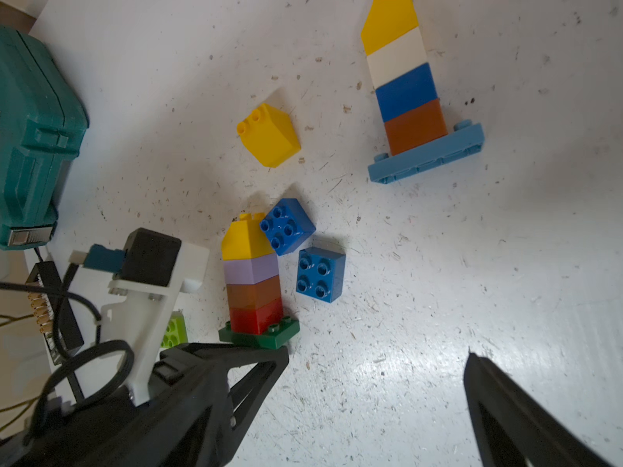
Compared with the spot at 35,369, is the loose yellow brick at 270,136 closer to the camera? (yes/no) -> Yes.
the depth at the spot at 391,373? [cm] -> 19.6 centimeters.
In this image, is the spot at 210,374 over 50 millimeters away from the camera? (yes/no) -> Yes.
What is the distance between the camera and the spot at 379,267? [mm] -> 193 millimeters.
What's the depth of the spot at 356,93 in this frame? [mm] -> 191 millimeters.
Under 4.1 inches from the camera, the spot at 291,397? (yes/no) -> No.
